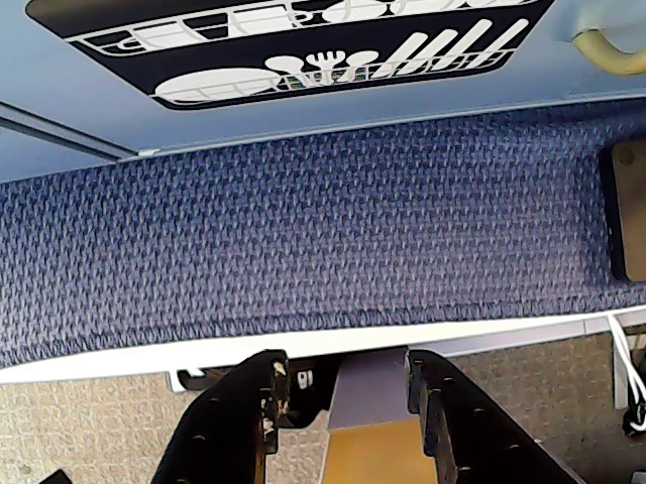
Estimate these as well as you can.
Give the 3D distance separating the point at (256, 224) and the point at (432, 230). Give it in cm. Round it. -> 7
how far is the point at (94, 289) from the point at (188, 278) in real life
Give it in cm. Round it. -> 4
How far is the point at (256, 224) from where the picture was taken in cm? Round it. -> 27
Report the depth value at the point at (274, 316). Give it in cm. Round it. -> 28
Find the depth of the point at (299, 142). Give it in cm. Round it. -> 27
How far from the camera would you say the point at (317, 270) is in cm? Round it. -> 28
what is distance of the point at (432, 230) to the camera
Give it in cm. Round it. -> 27
